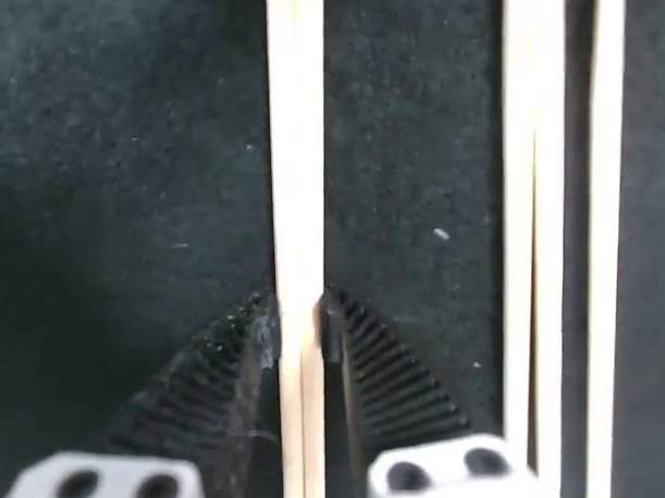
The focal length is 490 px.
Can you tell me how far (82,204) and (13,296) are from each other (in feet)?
0.094

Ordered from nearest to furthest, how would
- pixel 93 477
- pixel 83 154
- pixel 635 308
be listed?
1. pixel 93 477
2. pixel 83 154
3. pixel 635 308

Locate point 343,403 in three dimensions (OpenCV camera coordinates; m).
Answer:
(0.003, 0.040, 0.128)

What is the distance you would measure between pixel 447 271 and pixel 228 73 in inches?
2.67

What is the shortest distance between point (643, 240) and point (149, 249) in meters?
0.117

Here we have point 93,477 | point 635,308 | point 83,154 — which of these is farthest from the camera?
point 635,308

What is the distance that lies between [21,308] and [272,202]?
6.4cm

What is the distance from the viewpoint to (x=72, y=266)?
4.47 inches

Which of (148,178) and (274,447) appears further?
(274,447)

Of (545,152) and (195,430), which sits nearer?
(195,430)

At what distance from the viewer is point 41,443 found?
0.418 ft

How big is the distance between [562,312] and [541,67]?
6.0 centimetres

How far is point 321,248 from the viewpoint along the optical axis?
11.7cm

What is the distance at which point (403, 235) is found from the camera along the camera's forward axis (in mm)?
117

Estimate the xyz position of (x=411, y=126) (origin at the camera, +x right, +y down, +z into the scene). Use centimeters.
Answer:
(1.8, -2.7, 11.0)

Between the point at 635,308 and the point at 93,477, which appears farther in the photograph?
the point at 635,308

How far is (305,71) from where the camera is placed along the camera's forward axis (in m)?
0.104

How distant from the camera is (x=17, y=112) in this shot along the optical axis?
10.3cm

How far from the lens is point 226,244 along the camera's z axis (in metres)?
0.115

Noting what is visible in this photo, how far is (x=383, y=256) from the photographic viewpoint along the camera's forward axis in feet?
0.388

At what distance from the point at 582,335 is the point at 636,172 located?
1.67 inches

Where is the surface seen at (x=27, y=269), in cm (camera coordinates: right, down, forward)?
(-7.0, 0.5, 11.3)

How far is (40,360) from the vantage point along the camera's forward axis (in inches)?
4.73
